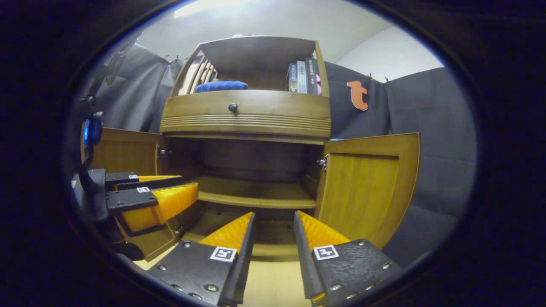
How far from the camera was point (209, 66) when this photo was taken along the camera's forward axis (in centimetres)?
54.4

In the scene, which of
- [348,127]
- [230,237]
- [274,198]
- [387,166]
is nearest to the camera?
[230,237]

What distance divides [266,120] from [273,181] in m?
0.376

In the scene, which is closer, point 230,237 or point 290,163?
point 230,237

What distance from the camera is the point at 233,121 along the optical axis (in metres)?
0.347

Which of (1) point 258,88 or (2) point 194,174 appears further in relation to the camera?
(1) point 258,88

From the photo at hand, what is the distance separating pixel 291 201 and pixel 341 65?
50.70 inches

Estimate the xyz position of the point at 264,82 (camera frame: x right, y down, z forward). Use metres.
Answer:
(-0.051, -0.492, 0.678)

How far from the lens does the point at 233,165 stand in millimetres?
659

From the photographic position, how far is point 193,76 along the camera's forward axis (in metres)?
0.472

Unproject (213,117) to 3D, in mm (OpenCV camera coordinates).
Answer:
(-169, -129, 344)

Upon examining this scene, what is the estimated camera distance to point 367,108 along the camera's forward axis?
77.0cm

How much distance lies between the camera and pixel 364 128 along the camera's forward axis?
77.6 cm

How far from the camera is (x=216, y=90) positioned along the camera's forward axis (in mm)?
372

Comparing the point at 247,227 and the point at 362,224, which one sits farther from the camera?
the point at 362,224

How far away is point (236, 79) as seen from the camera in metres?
0.682

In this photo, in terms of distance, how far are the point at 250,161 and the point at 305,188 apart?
30.2 cm

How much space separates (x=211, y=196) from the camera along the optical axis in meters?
0.384

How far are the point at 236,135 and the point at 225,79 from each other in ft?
2.031

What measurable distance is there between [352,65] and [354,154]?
126.3 centimetres

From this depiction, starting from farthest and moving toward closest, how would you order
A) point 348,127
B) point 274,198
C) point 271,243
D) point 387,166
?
point 348,127, point 271,243, point 274,198, point 387,166

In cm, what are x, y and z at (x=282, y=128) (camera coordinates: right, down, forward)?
(2.4, -8.5, 35.3)

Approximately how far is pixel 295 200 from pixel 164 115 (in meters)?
0.558
